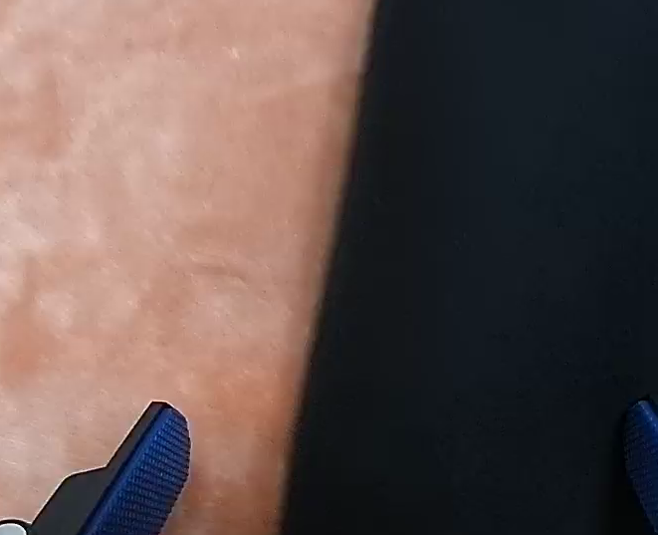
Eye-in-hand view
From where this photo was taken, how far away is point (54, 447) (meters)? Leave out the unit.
0.139
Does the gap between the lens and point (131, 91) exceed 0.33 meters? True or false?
false
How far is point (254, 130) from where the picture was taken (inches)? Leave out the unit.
6.5
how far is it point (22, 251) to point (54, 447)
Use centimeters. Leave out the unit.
5.3
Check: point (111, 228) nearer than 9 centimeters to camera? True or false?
false
